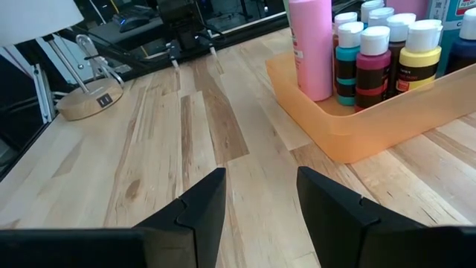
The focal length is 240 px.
- Which of the orange tray seen at column 352, row 135 or the tall pink bottle seen at column 309, row 11 is nearest the gripper's fingertips?
- the orange tray
